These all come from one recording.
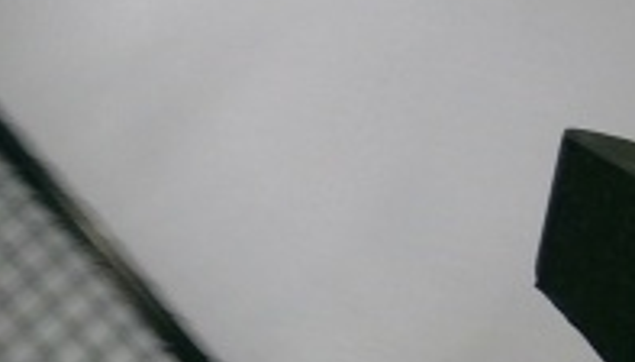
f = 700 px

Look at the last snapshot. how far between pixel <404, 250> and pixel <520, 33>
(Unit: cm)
11.3 centimetres.
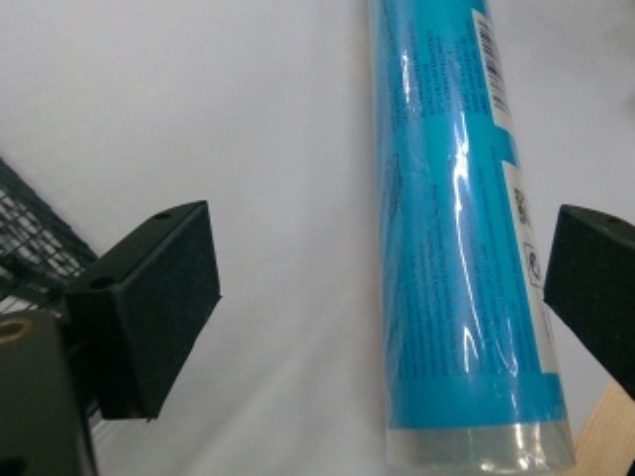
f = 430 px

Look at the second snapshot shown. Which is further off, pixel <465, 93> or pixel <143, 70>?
Pixel <143, 70>.
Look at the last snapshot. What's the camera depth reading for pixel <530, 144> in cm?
22.0 centimetres.
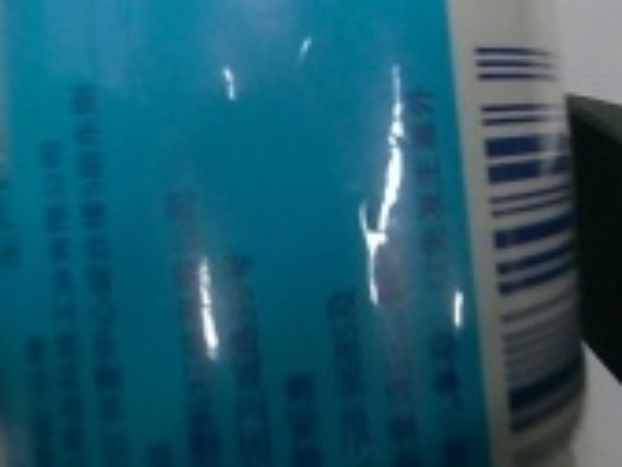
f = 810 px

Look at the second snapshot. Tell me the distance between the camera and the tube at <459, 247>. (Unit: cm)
14.1 centimetres.
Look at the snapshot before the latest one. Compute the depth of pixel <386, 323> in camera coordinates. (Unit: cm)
15.5 centimetres.
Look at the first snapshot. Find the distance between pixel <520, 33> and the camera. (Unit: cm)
32.1 centimetres.
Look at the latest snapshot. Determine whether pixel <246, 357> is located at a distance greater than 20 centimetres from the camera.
No.
